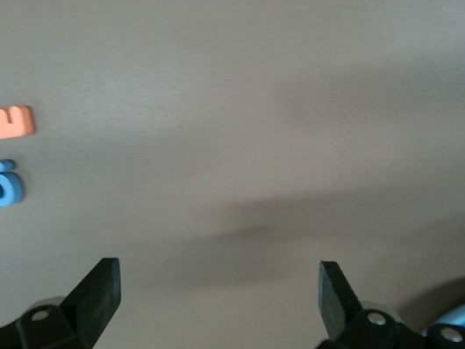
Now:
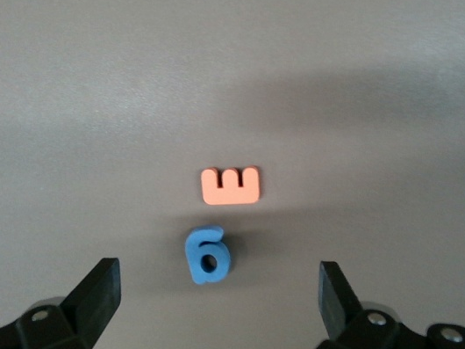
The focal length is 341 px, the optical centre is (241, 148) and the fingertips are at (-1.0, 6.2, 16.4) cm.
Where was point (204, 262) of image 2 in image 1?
out of view
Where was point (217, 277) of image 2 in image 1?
[6, 202]
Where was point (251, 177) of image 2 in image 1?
[16, 114]
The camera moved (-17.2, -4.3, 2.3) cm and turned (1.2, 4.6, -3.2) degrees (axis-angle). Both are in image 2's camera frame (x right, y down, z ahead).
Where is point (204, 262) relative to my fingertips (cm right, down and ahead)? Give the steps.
Same point in image 1: out of view, so can't triangulate
Estimated depth ≈ 20.4 cm
Right of the camera = (x - centre x) * depth / focal length = (204 - 241) * 20.4 / 341 = -2.2 cm
Down from the camera = (y - centre y) * depth / focal length = (262 - 148) * 20.4 / 341 = 6.8 cm
From the fingertips = (right, down, depth) - fingertips = (-2.2, 6.8, 20.4) - (-1.0, 6.2, 16.4) = (-1.2, 0.6, 4.0) cm
Between the fingers? no
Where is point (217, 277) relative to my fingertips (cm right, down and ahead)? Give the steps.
Same point in image 1: (6, 202)
Lens distortion: small
Without the rotation = (6, 202) rotated by (-1.2, -4.6, 3.2) degrees = (-41, 198)
Shift in x = -41 - 217 = -258 px
Pixels from centre = -41 - 241 = -282 px
Depth = (focal length * move right - pixels from centre * move ahead) / shift = (341 * (-17.2) - (-282) * 2.3) / (-258) = (-5865.2 - (-648.6)) / (-258) = -5216.6 / (-258) = 20.2 cm
Right of the camera = (x - centre x) * depth / focal length = (217 - 241) * 20.2 / 341 = -1.4 cm
Down from the camera = (y - centre y) * depth / focal length = (277 - 148) * 20.2 / 341 = 7.6 cm
From the fingertips = (right, down, depth) - fingertips = (-1.4, 7.6, 20.2) - (-1.0, 6.2, 16.4) = (-0.4, 1.4, 3.8) cm
Between the fingers? no
